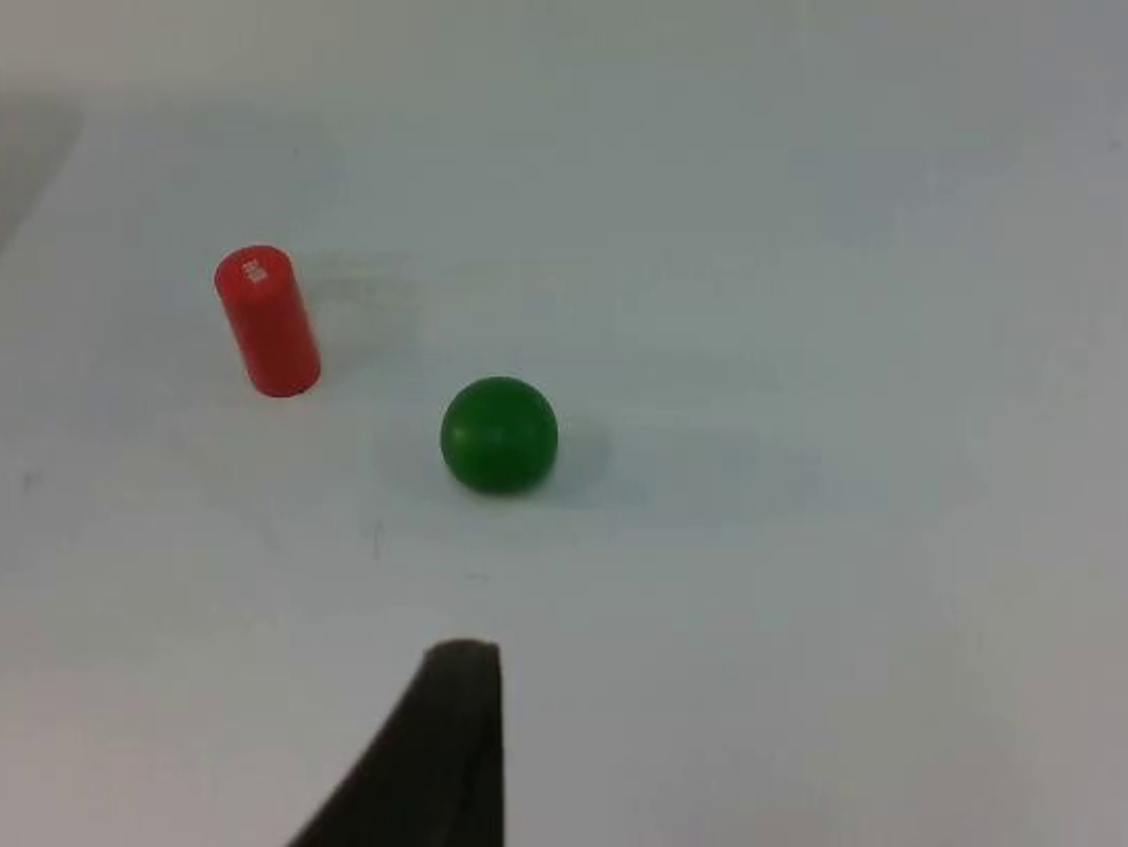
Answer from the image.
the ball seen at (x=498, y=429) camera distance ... 45 centimeters
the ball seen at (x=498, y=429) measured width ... 4 centimeters
